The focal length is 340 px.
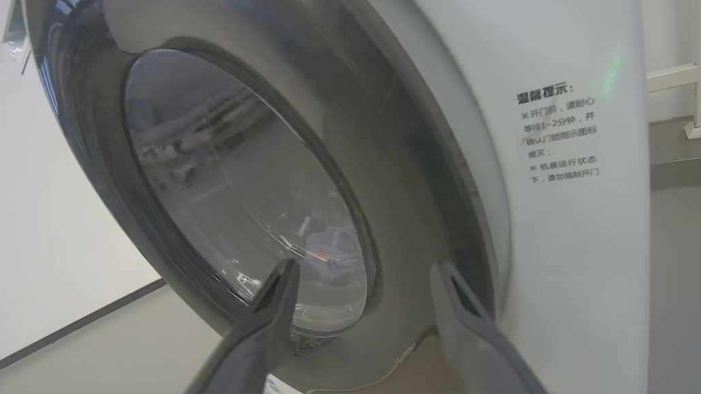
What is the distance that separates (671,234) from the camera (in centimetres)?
63.5

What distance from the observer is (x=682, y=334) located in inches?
18.54

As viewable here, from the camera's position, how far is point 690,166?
68.2 cm

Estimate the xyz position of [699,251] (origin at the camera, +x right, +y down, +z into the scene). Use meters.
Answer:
(0.649, 0.100, 0.579)

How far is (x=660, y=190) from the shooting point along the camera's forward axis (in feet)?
2.341

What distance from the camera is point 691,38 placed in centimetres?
63.7

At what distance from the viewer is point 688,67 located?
66.1 centimetres

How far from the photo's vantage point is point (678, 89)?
0.686 metres

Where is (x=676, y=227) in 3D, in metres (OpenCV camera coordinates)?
(0.664, 0.060, 0.645)

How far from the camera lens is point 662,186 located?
2.321 feet

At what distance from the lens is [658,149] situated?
0.735 meters
